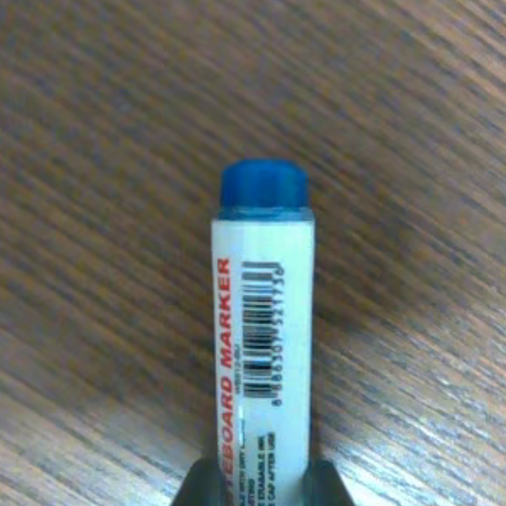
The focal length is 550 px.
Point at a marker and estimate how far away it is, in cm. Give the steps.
Location: (262, 225)
Edges: (216, 373), (309, 373)
Size in pixels = 309 − 216 = 93 px
Actual size ≈ 1.3 cm
Distance = focal length × actual size ÷ size in pixels = 550 × 1.3 ÷ 93 = 7.7 cm
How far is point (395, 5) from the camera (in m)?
0.090
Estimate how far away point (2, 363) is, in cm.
9.7
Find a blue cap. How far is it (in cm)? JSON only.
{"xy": [265, 184], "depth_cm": 7.4}
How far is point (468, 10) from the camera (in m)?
0.091
